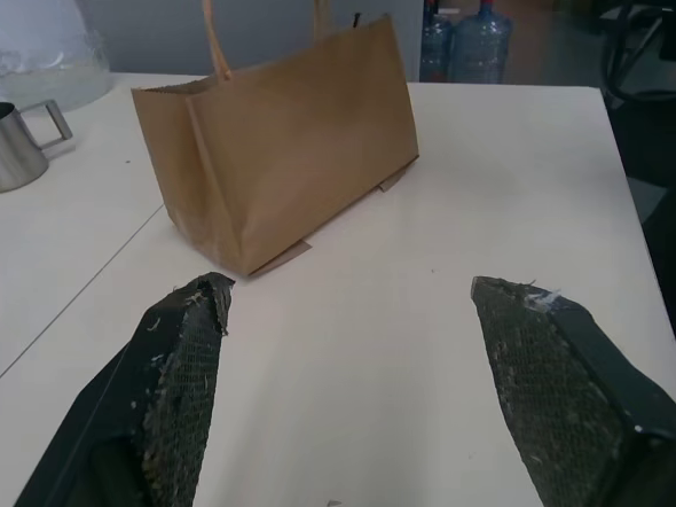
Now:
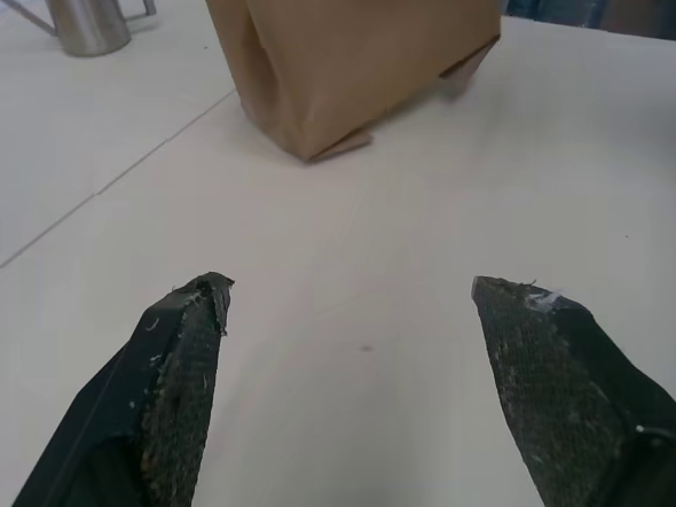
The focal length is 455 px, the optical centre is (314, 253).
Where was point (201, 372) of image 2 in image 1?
on the gripper
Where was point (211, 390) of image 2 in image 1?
on the gripper
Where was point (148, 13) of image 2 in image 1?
[64, 137]
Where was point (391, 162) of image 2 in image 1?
[334, 260]
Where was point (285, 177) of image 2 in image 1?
hidden
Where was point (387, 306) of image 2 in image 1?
[357, 443]
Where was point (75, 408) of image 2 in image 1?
on the gripper
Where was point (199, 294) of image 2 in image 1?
on the gripper
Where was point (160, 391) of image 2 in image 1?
on the gripper
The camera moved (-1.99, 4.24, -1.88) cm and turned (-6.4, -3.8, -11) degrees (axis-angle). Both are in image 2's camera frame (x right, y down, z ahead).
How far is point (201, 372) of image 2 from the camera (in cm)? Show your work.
Same point in image 1: it moves with the camera, so can't triangulate
Depth by eye ≈ 8.2 cm
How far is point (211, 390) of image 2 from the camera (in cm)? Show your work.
Same point in image 1: it moves with the camera, so can't triangulate
Depth by eye ≈ 9.1 cm
